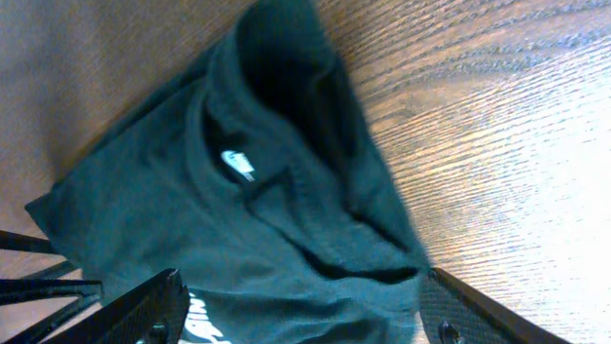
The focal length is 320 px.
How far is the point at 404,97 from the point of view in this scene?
0.440ft

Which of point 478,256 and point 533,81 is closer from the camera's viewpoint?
point 533,81

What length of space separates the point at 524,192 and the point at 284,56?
0.389 feet

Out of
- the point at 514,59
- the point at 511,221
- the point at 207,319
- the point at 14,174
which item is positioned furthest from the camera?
the point at 14,174

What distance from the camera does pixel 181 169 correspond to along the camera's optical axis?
0.189 metres

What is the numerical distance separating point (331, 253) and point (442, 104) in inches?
3.66

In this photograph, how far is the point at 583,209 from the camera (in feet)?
0.409

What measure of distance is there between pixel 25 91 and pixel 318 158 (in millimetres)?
232

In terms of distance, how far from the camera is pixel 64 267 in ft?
0.878

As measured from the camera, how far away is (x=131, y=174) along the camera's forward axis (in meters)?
0.210

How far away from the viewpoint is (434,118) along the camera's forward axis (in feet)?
0.435

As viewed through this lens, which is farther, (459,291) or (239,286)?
(239,286)

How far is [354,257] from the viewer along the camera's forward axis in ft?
0.552

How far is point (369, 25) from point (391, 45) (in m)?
0.012

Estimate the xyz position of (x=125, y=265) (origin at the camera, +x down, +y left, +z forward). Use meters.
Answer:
(0.074, 0.143, 0.248)

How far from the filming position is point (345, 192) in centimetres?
15.7

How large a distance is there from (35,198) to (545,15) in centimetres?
37.5

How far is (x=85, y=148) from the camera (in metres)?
0.227

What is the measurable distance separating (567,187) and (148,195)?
0.226m

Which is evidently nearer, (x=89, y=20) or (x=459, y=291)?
(x=459, y=291)

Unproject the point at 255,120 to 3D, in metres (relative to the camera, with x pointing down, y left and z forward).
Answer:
(-0.026, 0.025, 0.156)

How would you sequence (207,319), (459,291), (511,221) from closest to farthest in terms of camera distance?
1. (459,291)
2. (511,221)
3. (207,319)

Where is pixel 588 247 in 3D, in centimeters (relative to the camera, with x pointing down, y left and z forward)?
(3.0, -11.5, 12.9)
